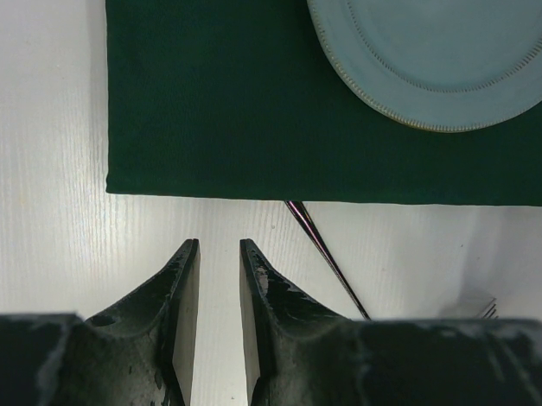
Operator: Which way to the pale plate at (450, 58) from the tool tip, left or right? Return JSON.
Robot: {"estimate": "right"}
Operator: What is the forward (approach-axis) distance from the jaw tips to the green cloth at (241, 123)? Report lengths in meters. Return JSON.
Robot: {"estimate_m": 0.124}
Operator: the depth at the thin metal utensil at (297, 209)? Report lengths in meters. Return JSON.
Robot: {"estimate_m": 0.284}
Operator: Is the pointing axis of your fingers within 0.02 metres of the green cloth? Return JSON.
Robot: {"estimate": false}
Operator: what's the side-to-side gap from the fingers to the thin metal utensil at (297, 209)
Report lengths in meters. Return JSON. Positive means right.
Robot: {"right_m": 0.059}
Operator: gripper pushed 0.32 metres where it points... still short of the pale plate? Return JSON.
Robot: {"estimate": false}
